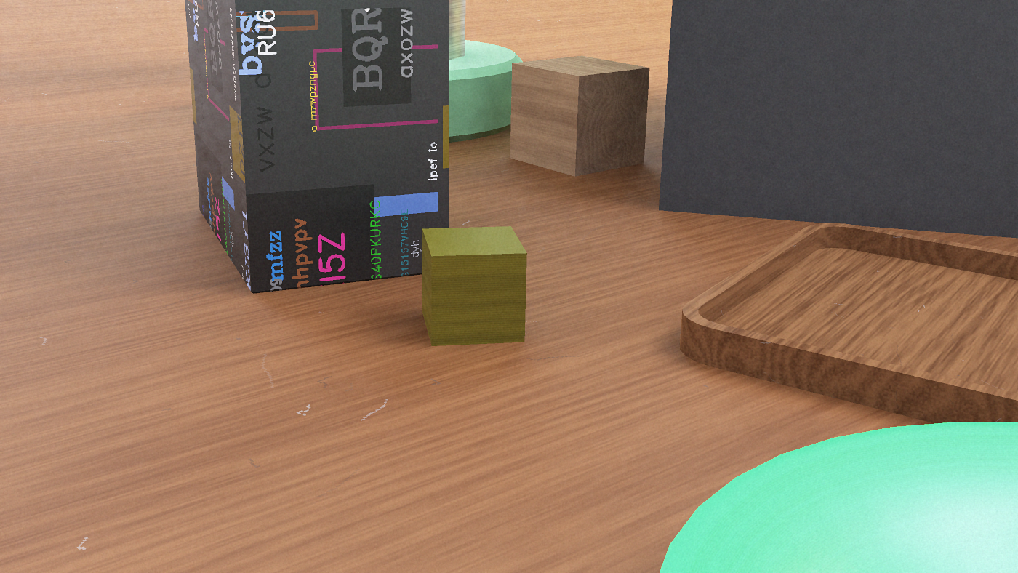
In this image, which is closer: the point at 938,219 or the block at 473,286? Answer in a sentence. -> It looks like the block at 473,286 is nearer.
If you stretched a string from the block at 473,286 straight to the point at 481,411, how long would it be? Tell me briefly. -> Around 1.8 inches, point to point.
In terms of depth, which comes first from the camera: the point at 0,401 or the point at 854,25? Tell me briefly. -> The point at 0,401, it seems.
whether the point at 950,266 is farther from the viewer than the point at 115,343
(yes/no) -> Yes
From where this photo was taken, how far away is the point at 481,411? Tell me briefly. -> Around 11.0 inches.
